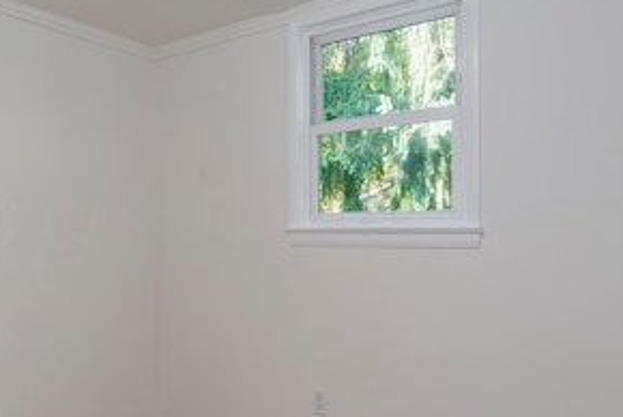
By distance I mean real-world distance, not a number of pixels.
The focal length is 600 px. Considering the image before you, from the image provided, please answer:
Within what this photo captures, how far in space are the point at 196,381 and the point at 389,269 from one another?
57.5 inches

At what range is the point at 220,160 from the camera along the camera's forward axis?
3.51m

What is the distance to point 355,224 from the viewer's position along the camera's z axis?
119 inches

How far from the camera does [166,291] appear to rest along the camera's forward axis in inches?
148

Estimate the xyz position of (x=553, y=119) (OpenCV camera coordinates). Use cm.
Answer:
(94, -35, 255)

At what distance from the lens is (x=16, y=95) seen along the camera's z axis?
302 centimetres

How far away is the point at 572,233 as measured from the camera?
249cm

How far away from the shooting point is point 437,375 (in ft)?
9.02

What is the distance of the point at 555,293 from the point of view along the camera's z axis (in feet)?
8.23

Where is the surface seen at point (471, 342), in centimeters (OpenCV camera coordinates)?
(67, 58, 267)

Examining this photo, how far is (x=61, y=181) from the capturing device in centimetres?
324

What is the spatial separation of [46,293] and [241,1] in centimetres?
186

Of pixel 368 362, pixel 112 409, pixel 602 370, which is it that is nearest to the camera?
pixel 602 370

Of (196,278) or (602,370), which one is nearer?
(602,370)

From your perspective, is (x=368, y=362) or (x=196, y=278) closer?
(x=368, y=362)

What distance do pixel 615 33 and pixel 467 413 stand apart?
1620mm

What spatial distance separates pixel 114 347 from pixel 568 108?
2685 millimetres

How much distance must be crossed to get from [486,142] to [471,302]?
681 millimetres

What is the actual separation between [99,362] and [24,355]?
0.50 metres

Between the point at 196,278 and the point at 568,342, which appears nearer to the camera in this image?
the point at 568,342

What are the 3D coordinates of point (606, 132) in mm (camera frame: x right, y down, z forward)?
(1093, -280, 2443)

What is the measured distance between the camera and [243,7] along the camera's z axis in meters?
3.21

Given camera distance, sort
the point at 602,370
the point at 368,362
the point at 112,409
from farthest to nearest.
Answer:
the point at 112,409, the point at 368,362, the point at 602,370
